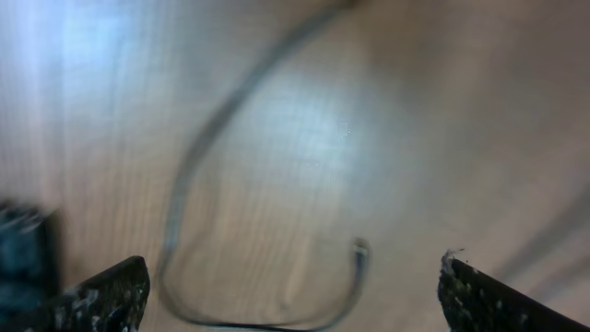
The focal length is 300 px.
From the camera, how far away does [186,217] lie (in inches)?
9.06

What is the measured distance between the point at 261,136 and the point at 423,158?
0.356 feet

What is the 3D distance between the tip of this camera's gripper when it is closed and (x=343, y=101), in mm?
116

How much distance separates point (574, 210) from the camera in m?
0.22

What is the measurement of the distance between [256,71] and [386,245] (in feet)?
0.55

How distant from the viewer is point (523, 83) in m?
0.17

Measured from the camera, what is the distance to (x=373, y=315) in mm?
288

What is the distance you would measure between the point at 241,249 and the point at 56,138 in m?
0.15

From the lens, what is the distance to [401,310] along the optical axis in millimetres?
283

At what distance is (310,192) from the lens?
21.5cm

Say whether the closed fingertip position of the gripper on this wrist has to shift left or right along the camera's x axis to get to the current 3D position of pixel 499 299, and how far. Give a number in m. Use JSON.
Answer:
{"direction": "right", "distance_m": 0.048}

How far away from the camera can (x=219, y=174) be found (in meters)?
0.21

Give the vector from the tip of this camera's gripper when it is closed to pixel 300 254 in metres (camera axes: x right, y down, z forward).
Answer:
(0.005, 0.039, 0.153)

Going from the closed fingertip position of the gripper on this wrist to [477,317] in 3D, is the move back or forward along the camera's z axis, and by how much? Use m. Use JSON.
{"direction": "back", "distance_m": 0.020}

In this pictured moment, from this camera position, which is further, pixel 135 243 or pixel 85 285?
pixel 135 243

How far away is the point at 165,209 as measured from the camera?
0.23 metres

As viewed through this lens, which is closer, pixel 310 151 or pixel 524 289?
pixel 310 151

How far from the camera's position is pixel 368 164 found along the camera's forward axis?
7.99 inches

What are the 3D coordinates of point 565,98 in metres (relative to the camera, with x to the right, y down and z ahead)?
(0.161, -0.041, 0.177)

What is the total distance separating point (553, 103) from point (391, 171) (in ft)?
0.34

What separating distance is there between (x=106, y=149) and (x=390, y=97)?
18.9 cm

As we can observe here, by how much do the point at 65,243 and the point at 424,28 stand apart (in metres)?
0.31

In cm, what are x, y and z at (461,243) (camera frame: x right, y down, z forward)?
(13.2, 6.2, 23.8)

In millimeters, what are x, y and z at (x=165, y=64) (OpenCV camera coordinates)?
(-75, -59, 172)

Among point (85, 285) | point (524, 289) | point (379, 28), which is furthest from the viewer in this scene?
point (524, 289)

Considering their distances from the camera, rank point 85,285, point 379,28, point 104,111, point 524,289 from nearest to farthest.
point 85,285 → point 379,28 → point 104,111 → point 524,289

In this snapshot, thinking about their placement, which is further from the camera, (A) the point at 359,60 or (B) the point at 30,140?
(B) the point at 30,140
